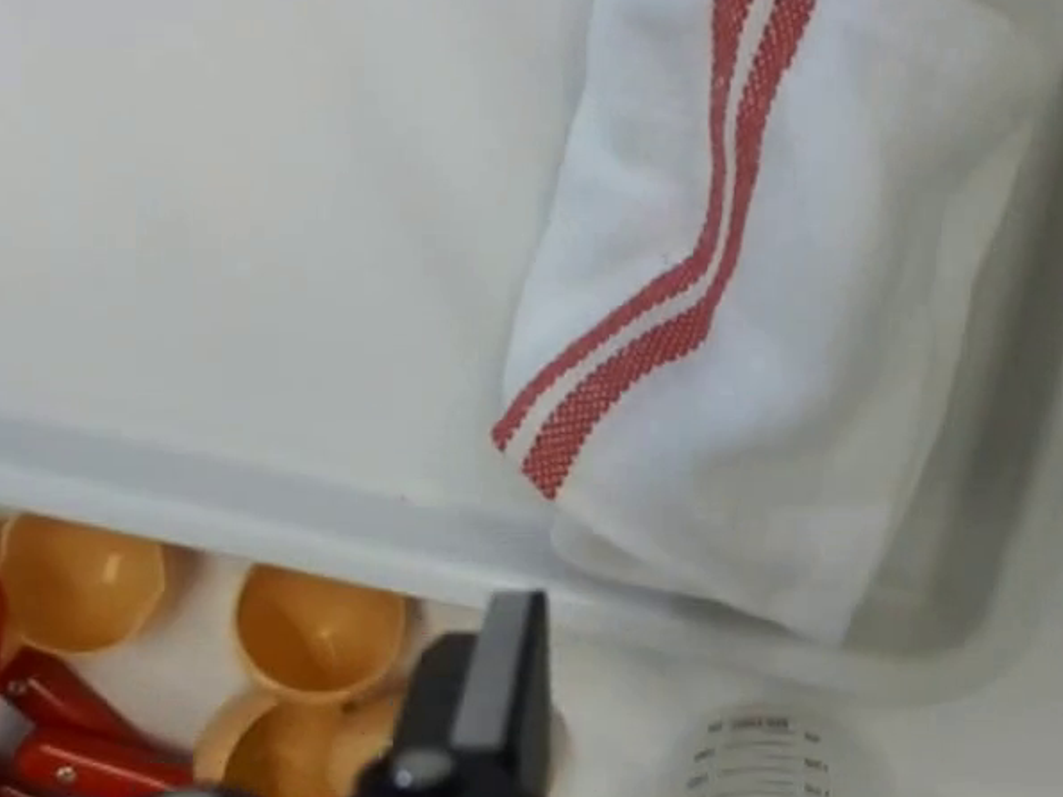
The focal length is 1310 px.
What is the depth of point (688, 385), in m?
0.297
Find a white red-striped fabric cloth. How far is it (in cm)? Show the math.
Location: (829, 33)
Edge pixels: (566, 155), (982, 256)
Span in the image = √((982 − 566)² + (256 − 155)²) = 428 px
Actual span ≈ 9.8 cm
Depth = focal length × actual span / span in the image = 1310 × 9.8 / 428 = 30.0 cm
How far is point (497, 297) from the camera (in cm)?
32.1
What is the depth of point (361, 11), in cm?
29.9
